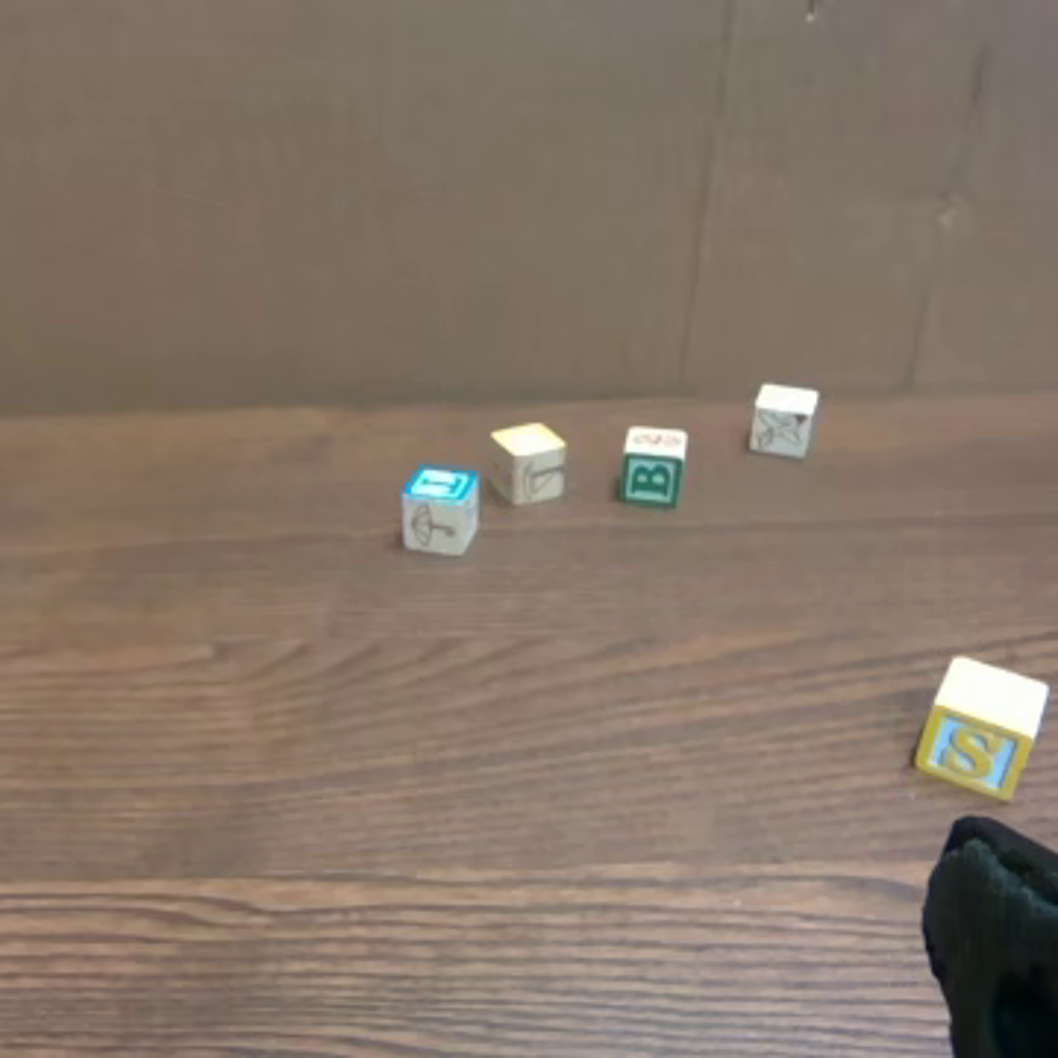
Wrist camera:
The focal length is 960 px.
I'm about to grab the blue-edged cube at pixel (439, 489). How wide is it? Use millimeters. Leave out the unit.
35

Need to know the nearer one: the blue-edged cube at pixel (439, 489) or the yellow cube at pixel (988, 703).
yellow cube

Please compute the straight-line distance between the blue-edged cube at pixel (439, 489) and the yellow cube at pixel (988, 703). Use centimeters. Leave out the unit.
24.0

